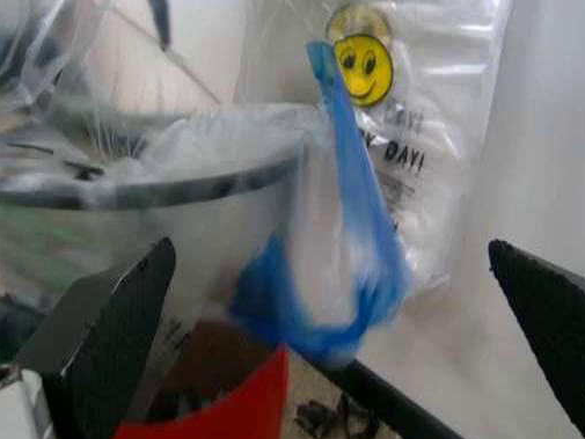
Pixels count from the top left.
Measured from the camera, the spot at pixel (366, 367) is 0.551 m away.
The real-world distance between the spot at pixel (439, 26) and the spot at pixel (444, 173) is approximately 0.096 m.
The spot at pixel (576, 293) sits 0.087 m from the camera.
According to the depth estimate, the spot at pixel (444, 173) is 0.346 m from the camera.
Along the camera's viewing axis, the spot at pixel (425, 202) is 0.367 m out.
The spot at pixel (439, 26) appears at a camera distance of 0.336 m.
